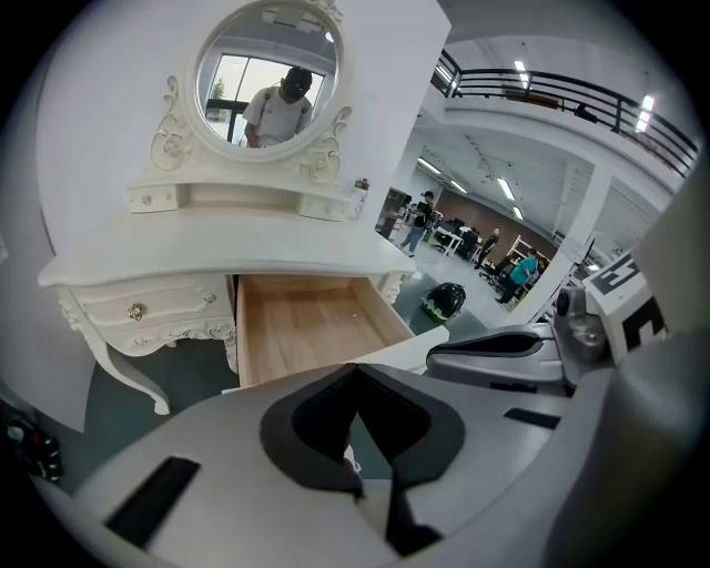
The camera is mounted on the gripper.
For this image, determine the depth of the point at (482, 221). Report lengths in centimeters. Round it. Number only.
470
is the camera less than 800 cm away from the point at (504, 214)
yep
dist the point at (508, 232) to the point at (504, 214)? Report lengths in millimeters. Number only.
612
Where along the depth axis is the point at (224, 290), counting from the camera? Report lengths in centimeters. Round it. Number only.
28
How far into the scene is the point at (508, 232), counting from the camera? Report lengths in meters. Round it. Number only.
4.32
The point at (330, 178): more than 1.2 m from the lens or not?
nope
